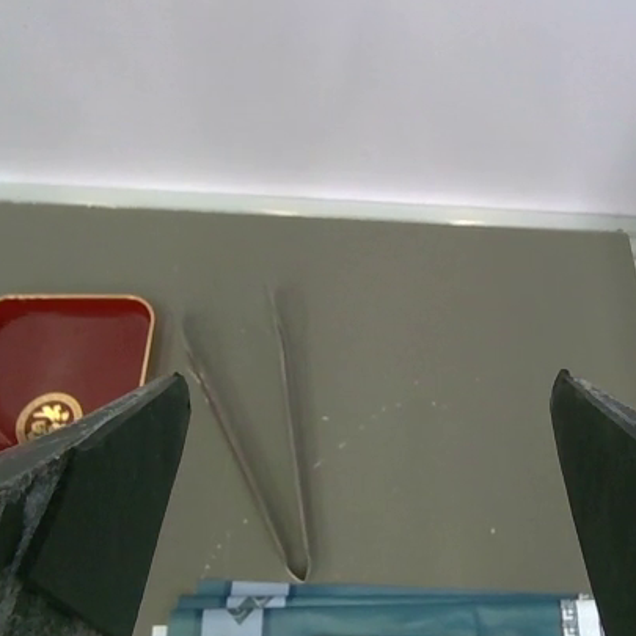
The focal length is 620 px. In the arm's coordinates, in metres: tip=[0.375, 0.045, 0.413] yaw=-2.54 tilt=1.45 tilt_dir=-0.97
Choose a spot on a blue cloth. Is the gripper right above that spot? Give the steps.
Blue cloth: at (401, 619)
Where the gripper would land: (352, 605)
Offset right in the picture ≈ 0.038 m
Offset up in the picture ≈ -0.010 m
Picture right, in the arm's axes = (cos(yaw), sin(yaw)) = (cos(-2.54), sin(-2.54)) = (-0.824, -0.566)
Picture up, in the arm's axes = (-sin(yaw), cos(yaw)) = (0.566, -0.824)
Move = offset right × picture right + offset up × picture up = 0.038 × (-0.824, -0.566) + (-0.010) × (0.566, -0.824) = (-0.037, -0.013) m
Target = tip + move = (0.375, 0.045) + (-0.037, -0.013) = (0.338, 0.032) m
Length of the move = √((-0.037)² + (-0.013)²) = 0.039 m
Lined up (within 0.02 m)? 0.039 ≥ 0.02, so no
